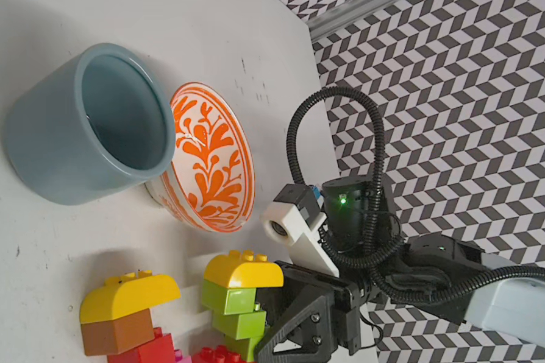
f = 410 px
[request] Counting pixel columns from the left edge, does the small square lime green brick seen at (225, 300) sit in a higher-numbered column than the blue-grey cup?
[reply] Yes.
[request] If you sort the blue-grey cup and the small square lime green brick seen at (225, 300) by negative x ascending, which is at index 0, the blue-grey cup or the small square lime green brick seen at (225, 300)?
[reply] The small square lime green brick.
